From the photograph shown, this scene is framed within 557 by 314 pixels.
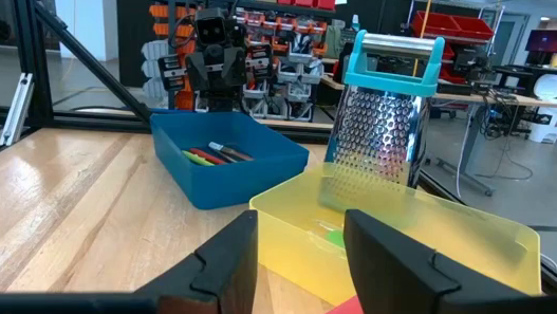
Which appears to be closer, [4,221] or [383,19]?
[4,221]

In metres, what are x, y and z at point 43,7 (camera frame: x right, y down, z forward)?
(-0.430, -0.273, 0.612)

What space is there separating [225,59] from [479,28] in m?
4.024

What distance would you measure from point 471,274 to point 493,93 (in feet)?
10.001

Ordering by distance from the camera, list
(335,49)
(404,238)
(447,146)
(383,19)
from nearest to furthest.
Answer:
1. (404,238)
2. (335,49)
3. (447,146)
4. (383,19)

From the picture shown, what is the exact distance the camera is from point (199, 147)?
2.229 feet

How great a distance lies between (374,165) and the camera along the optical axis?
0.466 metres

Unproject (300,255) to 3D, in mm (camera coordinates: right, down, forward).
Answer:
(21, 96, 333)

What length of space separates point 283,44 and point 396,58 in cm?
188.3

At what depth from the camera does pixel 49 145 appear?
0.611m

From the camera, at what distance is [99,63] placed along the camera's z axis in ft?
2.195

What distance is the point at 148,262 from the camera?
0.353 metres

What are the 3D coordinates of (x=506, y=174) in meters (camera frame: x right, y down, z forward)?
(2.078, 0.166, 3.157)

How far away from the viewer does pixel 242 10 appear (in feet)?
7.020

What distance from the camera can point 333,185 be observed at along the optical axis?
49.5cm

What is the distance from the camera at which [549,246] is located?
83.04 inches

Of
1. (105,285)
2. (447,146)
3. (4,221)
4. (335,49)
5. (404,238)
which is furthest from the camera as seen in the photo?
(447,146)

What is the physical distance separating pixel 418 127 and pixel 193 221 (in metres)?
0.315

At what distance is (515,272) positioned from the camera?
341mm

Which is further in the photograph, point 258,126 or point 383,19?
point 383,19

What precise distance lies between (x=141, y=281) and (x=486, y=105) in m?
2.816

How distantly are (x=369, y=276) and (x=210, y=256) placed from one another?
41 mm

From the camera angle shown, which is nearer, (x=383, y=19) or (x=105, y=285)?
(x=105, y=285)
